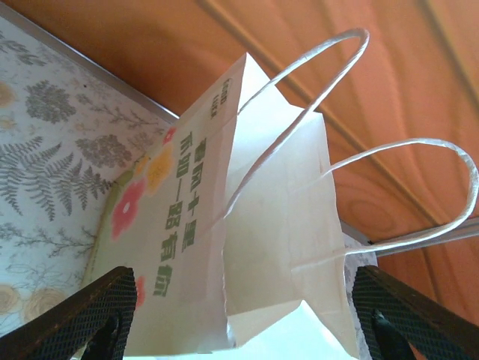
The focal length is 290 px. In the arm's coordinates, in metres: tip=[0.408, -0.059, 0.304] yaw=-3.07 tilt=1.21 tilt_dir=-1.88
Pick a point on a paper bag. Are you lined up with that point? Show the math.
Paper bag: pixel (220, 281)
Going straight down, the gripper lands at: (26, 340)
Gap right in the picture ≈ 0.022 m
Gap up in the picture ≈ 0.011 m
Picture right, in the arm's axes = (cos(yaw), sin(yaw)) = (cos(-3.07), sin(-3.07)) = (-0.997, -0.072)
Picture up, in the arm's axes = (-sin(yaw), cos(yaw)) = (0.072, -0.997)
Move = gap right * picture right + gap up * picture up = 0.022 * (-0.997, -0.072) + 0.011 * (0.072, -0.997) = (-0.021, -0.013) m
Target = tip + move = (0.408, -0.059) + (-0.021, -0.013) = (0.387, -0.072) m
Distance to move = sqrt((-0.021)^2 + (-0.013)^2) = 0.025 m
Lined up (within 0.02 m)? 0.025 >= 0.02, so no
